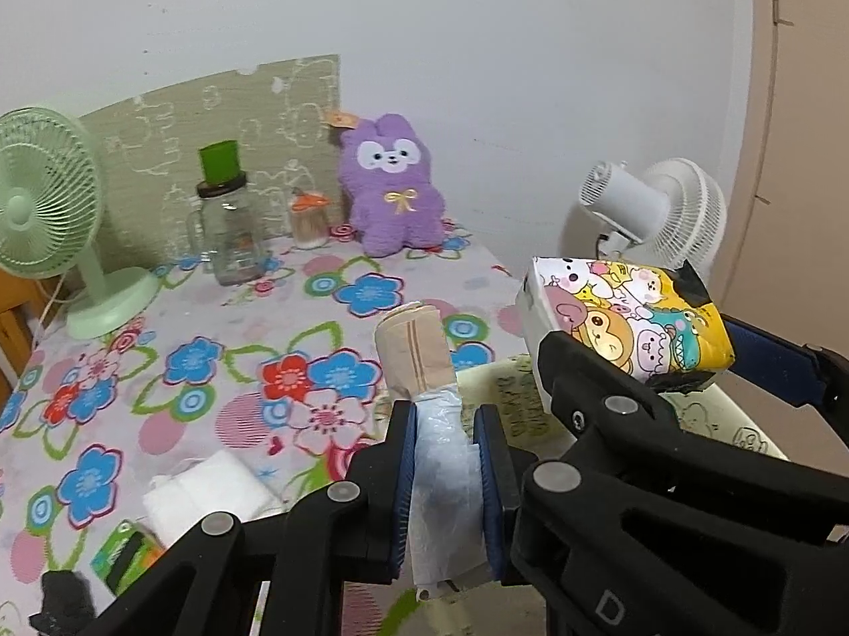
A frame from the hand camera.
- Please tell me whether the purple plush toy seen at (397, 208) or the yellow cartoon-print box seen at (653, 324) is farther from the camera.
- The purple plush toy
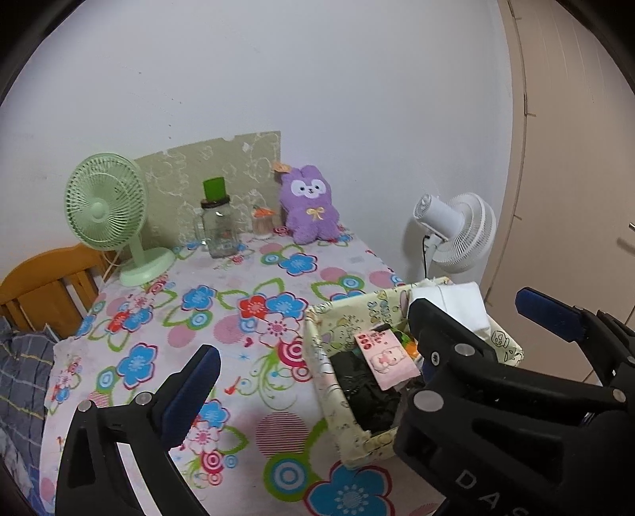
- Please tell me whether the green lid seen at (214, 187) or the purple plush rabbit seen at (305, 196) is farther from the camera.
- The purple plush rabbit
